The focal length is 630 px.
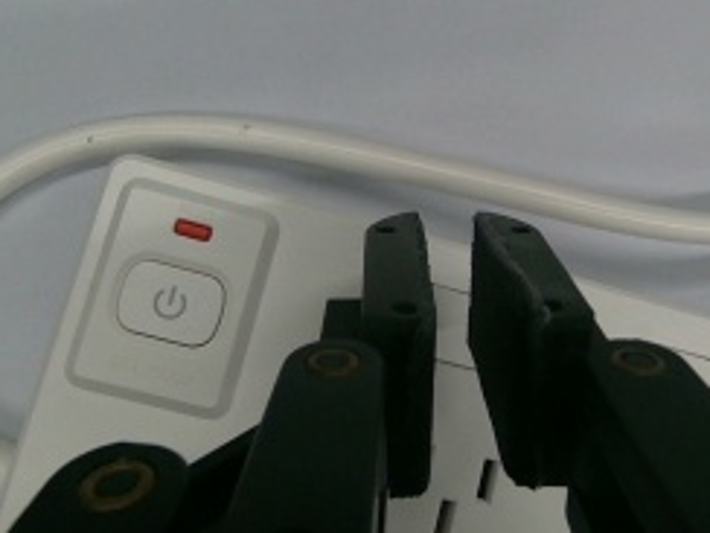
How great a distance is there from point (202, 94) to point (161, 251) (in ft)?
0.16

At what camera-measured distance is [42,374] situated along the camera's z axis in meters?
0.12

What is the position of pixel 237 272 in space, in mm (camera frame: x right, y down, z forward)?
(-21, 1, 117)

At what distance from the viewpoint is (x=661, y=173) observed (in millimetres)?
153

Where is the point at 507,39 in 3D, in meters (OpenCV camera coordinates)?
(0.038, -0.056, 0.154)

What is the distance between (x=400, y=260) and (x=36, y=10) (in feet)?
0.37

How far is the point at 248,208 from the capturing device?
11.9 cm

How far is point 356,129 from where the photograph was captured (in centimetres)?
14.9

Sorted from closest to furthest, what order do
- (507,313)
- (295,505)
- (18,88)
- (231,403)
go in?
(295,505) → (507,313) → (231,403) → (18,88)

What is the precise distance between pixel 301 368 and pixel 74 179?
0.09 meters

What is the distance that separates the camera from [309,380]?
0.07 meters

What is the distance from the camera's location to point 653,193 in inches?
6.00

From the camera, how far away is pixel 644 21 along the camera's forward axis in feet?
0.51

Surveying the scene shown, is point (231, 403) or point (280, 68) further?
point (280, 68)

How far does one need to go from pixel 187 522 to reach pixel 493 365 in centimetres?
4.7

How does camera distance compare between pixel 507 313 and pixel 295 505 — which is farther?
pixel 507 313

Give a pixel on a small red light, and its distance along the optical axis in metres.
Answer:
(193, 225), 0.117 metres

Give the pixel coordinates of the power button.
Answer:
(170, 304)

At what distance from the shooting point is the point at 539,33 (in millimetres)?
154
